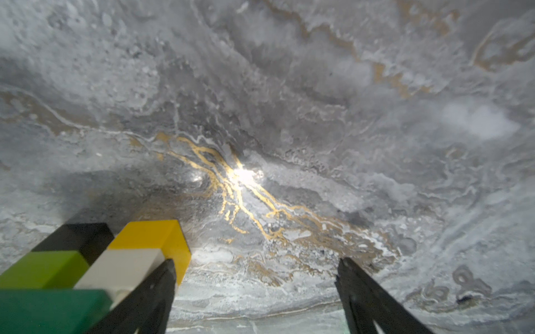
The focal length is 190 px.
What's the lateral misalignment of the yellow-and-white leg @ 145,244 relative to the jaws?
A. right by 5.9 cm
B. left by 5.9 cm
B

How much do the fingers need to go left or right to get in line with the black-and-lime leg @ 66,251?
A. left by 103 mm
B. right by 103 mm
A

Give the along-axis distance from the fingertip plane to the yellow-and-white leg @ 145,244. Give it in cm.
0.5 cm

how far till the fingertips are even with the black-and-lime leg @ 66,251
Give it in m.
0.005 m

